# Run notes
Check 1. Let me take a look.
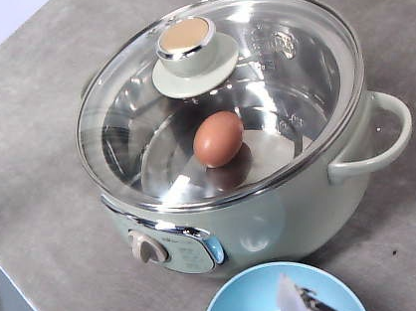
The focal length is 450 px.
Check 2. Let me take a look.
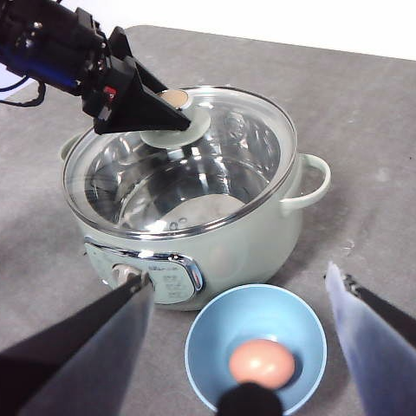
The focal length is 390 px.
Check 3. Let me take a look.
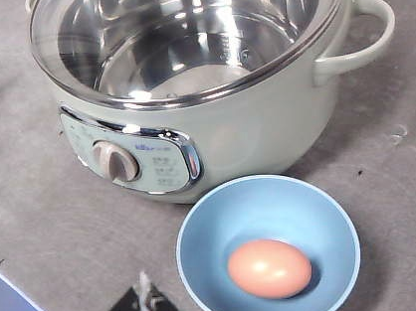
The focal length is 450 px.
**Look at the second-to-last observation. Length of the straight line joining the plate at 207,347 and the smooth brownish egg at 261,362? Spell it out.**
Fifty-two millimetres

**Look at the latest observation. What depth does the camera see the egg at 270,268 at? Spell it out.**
Three hundred twenty millimetres

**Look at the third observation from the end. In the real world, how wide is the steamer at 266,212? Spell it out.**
Two hundred thirty-three millimetres

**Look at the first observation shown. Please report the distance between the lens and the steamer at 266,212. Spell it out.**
Three hundred twenty-two millimetres

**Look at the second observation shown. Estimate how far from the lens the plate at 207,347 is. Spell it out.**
Three hundred fifty-nine millimetres

